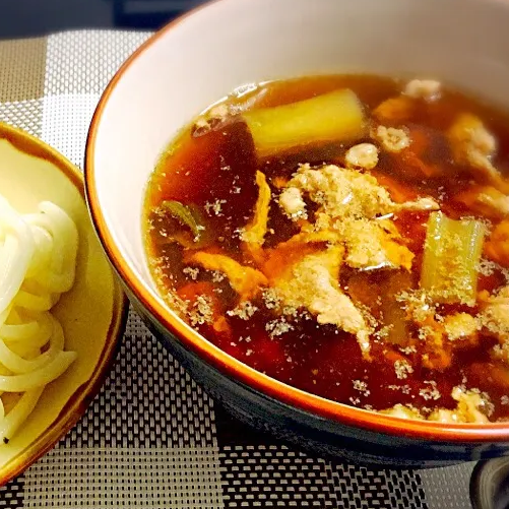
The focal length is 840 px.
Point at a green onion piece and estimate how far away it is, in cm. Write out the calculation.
Pixel: (307, 123)
Edges: (250, 133), (364, 113)
Size in the image = sqrt((364 - 250)^2 + (133 - 113)^2) = 116 px
Real size: about 3.9 cm
Distance from the camera = focal length * real size / size in the image = 840 * 3.9 / 116 = 28.2 cm
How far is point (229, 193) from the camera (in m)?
0.269
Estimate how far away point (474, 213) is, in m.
0.258
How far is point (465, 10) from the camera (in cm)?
26.5
